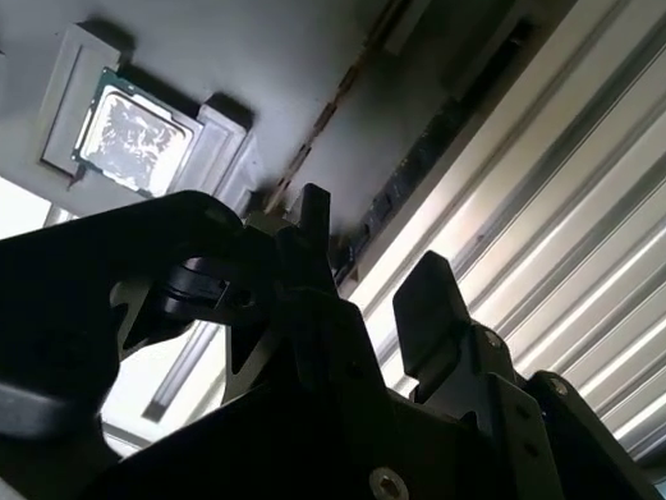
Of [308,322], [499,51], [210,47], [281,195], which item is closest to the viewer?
[308,322]

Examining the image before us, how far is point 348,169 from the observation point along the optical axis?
0.19 m

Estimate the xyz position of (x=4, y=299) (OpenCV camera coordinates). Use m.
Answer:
(-0.044, 0.007, 0.069)

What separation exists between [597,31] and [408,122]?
0.07 meters

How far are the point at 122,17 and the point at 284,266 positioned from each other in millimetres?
123

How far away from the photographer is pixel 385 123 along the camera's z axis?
186 millimetres

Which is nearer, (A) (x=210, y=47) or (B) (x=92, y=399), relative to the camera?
(B) (x=92, y=399)

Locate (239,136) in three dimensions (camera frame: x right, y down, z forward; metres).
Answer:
(-0.033, -0.041, 0.182)

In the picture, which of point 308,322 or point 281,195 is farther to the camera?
point 281,195

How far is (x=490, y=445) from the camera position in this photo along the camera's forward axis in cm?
8.0

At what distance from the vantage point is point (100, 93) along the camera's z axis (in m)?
0.18

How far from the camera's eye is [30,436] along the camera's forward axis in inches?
2.47

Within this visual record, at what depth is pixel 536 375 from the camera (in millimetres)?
110

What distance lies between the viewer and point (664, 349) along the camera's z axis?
0.24 m

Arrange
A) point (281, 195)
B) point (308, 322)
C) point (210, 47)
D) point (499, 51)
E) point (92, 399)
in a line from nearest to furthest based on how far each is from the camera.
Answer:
point (92, 399)
point (308, 322)
point (499, 51)
point (210, 47)
point (281, 195)

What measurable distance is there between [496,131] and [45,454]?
0.18 meters

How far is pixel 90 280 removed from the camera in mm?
79

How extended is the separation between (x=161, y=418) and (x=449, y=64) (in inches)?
8.92

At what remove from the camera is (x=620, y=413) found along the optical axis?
0.26m

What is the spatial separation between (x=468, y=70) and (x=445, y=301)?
7.8 centimetres

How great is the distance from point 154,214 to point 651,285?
221 mm

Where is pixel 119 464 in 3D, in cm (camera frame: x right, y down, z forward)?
(-2.6, 2.6, 6.2)
